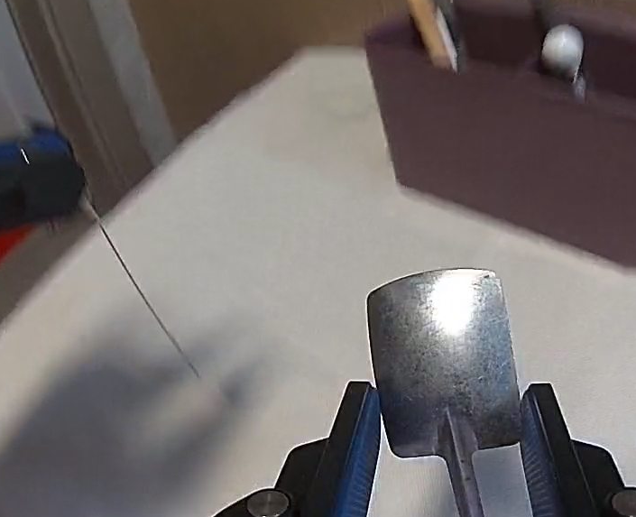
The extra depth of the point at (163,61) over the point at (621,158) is 544 mm.
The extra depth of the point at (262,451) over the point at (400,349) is 130 mm.
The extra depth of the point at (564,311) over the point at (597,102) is 49 mm.
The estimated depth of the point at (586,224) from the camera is 266 mm.
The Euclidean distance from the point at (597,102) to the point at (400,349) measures 162 mm.
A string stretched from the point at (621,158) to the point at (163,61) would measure 702 mm.
